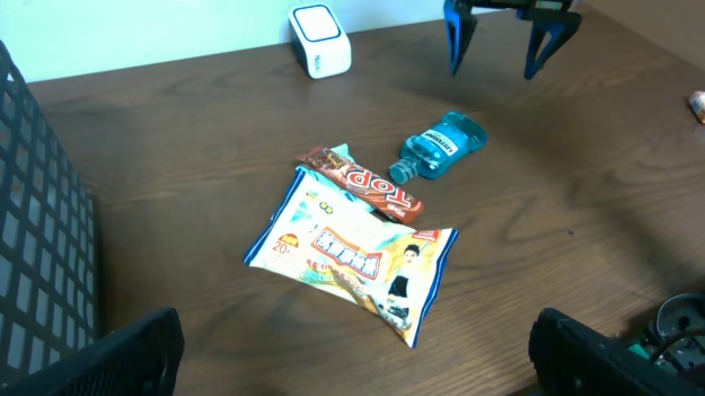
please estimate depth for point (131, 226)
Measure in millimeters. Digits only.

466

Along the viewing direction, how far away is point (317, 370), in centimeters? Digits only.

37.3

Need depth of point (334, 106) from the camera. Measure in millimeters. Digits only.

641

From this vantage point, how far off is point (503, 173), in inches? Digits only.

22.3

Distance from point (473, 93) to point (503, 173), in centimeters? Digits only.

20.5

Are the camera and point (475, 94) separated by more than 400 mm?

Yes

